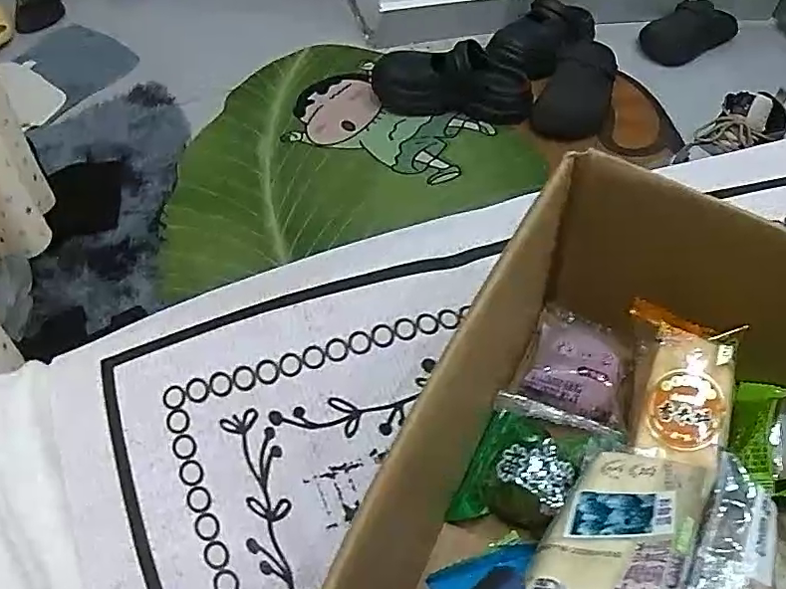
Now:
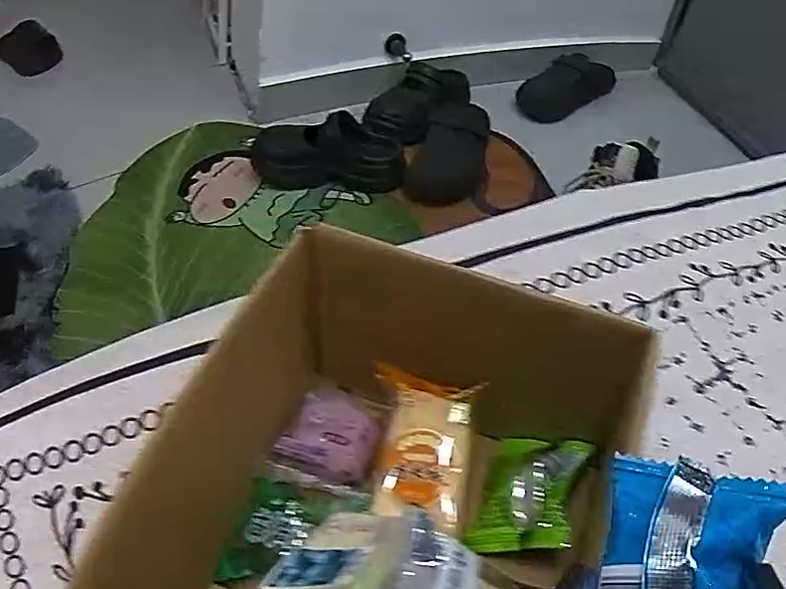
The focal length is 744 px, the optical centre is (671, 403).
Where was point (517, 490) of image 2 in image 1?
[773, 438]
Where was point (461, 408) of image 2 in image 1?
[726, 350]
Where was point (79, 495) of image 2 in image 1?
[275, 421]
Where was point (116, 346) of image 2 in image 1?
[305, 263]
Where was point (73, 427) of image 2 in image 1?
[266, 346]
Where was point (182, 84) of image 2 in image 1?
[294, 5]
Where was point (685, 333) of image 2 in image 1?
out of view
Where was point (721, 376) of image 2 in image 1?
out of view
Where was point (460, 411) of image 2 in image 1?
[725, 353]
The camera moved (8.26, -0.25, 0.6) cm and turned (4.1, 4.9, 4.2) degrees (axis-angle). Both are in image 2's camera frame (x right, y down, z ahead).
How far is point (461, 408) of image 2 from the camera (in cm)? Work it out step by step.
Same point in image 1: (726, 350)
Lens distortion: small
Without the rotation = (726, 350) rotated by (-4.1, -4.9, -4.2) degrees = (660, 402)
Shift in x = 660 - 461 = 199 px
Pixels from centre = 660 - 671 = -11 px
Depth = (focal length * move right - pixels from centre * move ahead) / shift = (744 * 8.26 - (-11) * 0.6) / 199 = (6145.44 - (-6.6)) / 199 = 6152.04 / 199 = 30.9 cm
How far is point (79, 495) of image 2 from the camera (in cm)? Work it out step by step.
Same point in image 1: (275, 421)
Lens distortion: too large to triangulate
Depth by eye ≈ 25.2 cm
